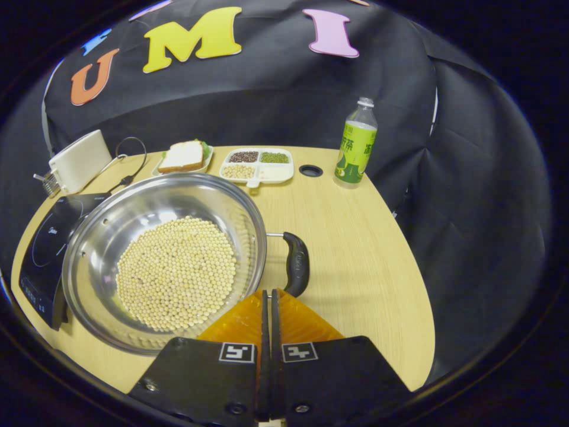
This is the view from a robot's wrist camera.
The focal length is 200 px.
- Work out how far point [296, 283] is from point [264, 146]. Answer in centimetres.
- 49.1 cm
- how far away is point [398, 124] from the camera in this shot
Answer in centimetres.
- 59.7 cm
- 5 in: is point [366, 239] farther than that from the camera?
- yes
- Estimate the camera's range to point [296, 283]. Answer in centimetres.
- 14.5 cm
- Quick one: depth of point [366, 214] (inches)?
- 13.1 in
